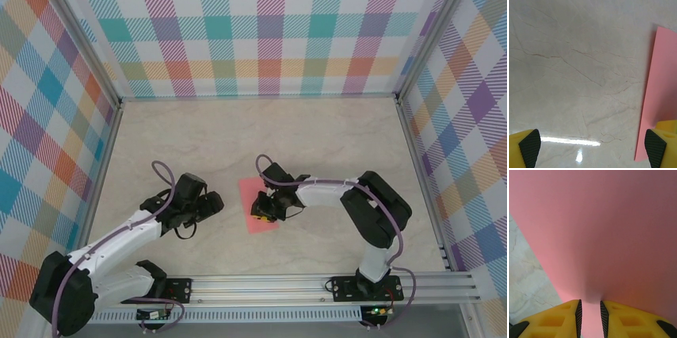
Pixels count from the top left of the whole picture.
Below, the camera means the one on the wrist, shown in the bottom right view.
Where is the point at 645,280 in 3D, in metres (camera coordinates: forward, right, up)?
(0.064, 0.024, -0.012)

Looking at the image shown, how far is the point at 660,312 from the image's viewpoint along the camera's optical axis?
6.9cm

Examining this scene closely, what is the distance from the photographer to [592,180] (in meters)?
0.055

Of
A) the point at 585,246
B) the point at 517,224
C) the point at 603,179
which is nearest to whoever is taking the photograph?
the point at 603,179

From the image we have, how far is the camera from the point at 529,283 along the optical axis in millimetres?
144

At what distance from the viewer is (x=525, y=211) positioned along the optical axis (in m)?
0.088

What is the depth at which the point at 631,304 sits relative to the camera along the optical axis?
7.7 centimetres

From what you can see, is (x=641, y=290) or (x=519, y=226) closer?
(x=641, y=290)

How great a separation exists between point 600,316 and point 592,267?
1.70 inches

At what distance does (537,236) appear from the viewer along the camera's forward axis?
0.093 m

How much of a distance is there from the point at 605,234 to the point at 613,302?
0.140 ft

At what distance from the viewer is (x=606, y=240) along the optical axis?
0.214 feet

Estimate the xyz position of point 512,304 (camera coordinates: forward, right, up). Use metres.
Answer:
(0.227, -0.136, -0.085)

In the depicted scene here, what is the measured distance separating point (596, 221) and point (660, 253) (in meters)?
0.030

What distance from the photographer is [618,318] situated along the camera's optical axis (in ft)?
0.210

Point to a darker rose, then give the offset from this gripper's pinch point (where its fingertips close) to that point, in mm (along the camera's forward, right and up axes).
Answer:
[619,233], offset (-33, 12, 44)

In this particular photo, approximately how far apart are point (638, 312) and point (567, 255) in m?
0.051

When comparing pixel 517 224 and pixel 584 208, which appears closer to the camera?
pixel 584 208
